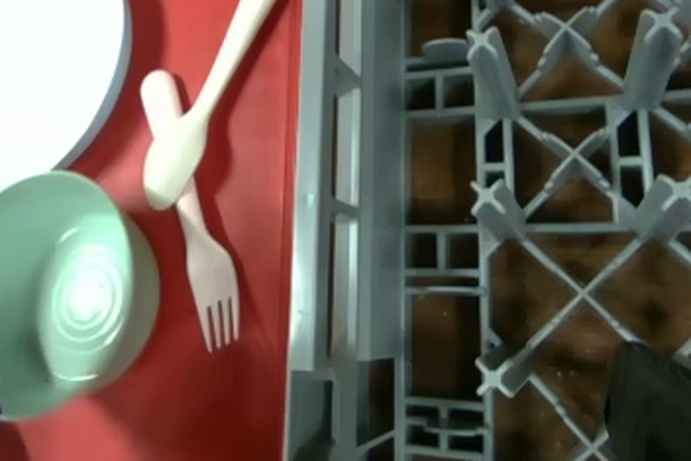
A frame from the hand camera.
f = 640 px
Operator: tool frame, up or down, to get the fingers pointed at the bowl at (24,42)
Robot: down
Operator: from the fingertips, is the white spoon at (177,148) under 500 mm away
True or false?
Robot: true
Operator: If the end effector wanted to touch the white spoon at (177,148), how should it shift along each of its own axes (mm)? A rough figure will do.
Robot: 66 mm left, 73 mm down, 231 mm forward
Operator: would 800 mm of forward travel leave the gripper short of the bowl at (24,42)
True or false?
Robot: false
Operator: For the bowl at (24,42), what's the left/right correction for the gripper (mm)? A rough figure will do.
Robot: 186 mm left
